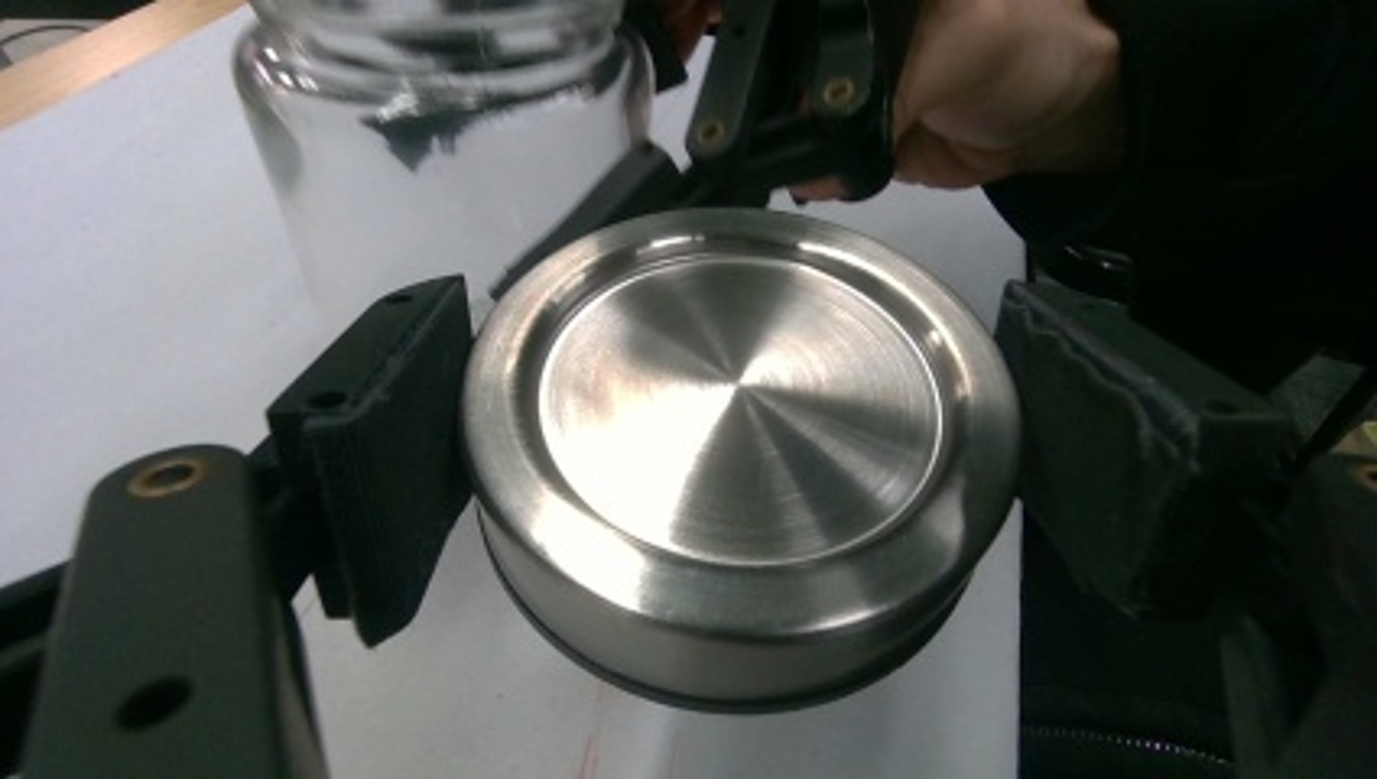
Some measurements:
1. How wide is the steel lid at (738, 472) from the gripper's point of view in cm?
That'd be about 6.7 centimeters.
